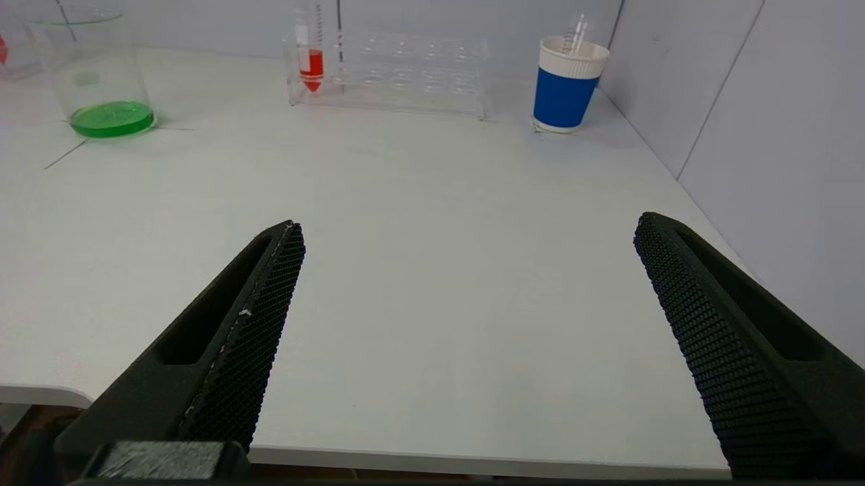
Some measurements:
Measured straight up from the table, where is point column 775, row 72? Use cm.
12.5 cm
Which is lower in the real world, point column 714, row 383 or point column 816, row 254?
Point column 816, row 254
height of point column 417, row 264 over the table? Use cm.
0.0 cm
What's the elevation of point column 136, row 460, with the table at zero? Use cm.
14.9 cm
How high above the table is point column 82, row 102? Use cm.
3.5 cm
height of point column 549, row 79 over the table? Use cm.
6.0 cm
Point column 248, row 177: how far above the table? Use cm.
0.0 cm
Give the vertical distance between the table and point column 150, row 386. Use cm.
14.4 cm
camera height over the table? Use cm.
21.0 cm
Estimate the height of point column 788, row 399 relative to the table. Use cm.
15.1 cm
